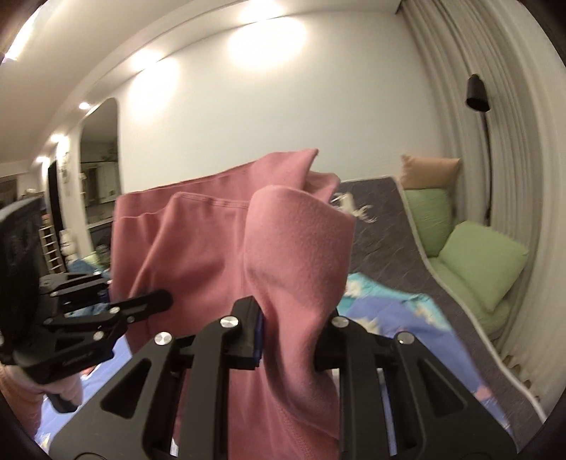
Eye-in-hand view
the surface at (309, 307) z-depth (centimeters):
8
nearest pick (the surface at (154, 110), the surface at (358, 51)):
surface at (358, 51)
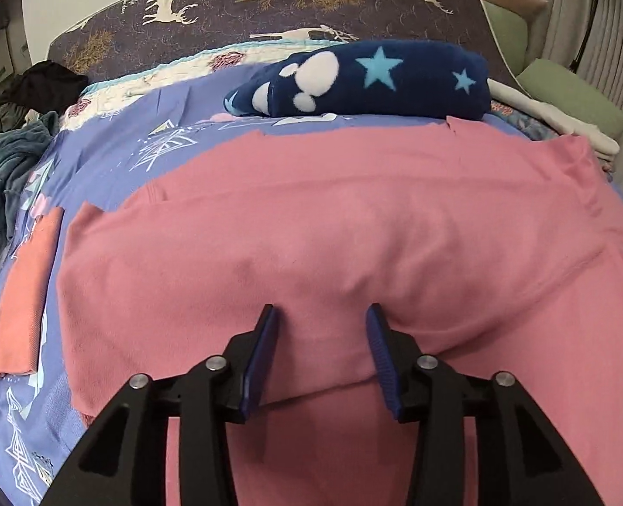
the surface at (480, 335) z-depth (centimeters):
11
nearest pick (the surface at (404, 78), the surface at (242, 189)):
surface at (242, 189)
